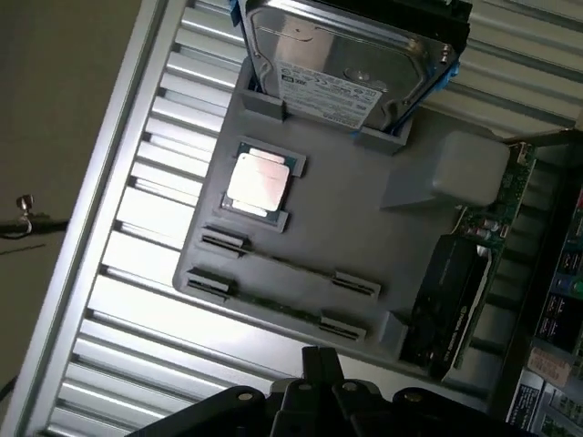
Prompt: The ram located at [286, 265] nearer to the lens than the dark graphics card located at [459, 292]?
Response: no

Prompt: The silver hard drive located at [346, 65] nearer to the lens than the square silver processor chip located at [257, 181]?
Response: yes

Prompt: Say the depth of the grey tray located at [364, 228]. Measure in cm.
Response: 29.4

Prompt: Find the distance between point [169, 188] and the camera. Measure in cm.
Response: 30.5

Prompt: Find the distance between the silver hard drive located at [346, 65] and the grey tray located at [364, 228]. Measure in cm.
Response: 14.5

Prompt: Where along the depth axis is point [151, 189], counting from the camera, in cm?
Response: 30.8

